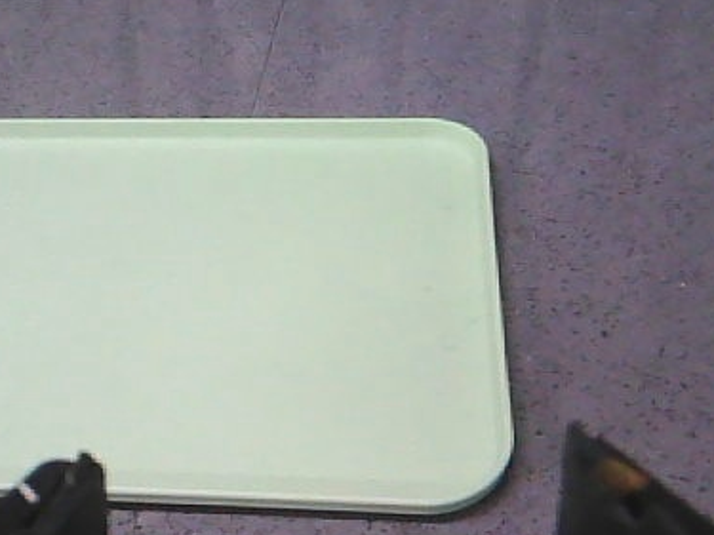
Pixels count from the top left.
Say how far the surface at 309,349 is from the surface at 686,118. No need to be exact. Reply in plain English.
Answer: Roughly 28 centimetres in a straight line.
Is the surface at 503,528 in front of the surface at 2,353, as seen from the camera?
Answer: yes
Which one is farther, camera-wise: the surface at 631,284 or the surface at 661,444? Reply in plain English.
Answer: The more distant is the surface at 631,284.
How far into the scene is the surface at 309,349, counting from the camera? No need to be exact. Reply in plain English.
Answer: 41 centimetres, roughly.
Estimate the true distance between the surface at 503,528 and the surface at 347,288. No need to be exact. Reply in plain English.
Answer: approx 14 centimetres
